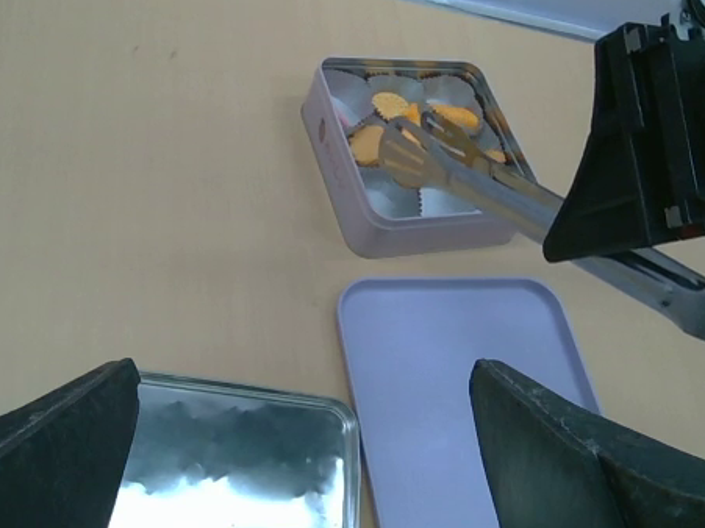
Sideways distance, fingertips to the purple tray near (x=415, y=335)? That's 7.8 cm to the right.
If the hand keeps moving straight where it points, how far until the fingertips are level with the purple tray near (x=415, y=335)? Roughly 21.6 cm ahead of the tips.
